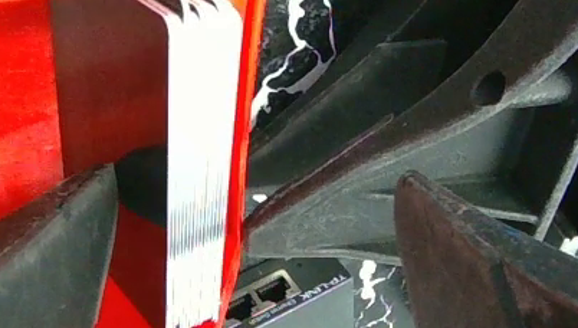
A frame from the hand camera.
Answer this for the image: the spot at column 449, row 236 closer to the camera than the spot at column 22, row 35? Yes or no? yes
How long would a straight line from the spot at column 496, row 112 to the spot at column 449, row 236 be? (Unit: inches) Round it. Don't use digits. three inches
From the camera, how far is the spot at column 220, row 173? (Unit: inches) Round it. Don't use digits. five inches
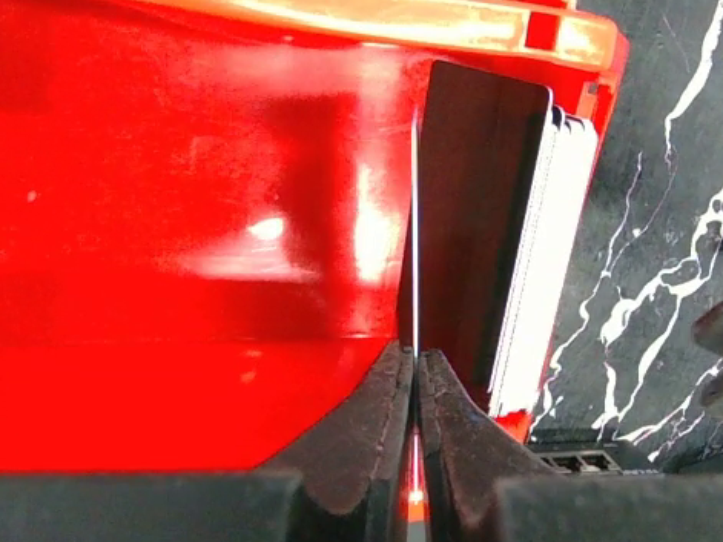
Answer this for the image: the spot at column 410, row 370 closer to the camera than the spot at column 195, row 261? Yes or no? yes
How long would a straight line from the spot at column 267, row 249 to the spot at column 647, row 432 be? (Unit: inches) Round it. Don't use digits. eight inches
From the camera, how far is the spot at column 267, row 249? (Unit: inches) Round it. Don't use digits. eight inches
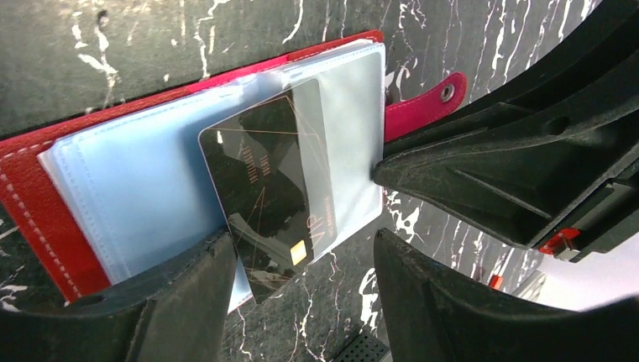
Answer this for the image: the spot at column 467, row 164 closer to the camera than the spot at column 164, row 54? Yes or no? no
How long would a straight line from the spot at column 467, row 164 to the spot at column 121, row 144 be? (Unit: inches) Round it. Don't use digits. six inches
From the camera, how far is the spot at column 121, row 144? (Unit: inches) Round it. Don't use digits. four inches
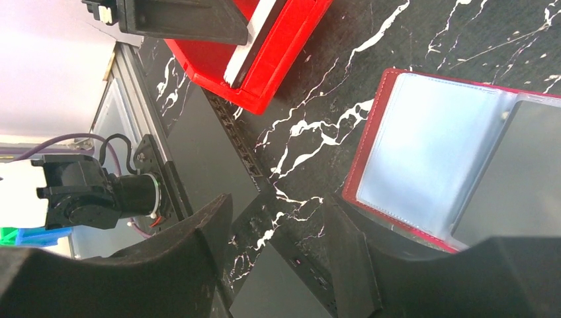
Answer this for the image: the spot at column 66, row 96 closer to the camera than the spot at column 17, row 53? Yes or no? no
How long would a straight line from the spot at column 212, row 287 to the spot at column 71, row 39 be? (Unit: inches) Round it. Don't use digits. twenty-three inches
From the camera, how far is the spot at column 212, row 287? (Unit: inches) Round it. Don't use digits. four inches
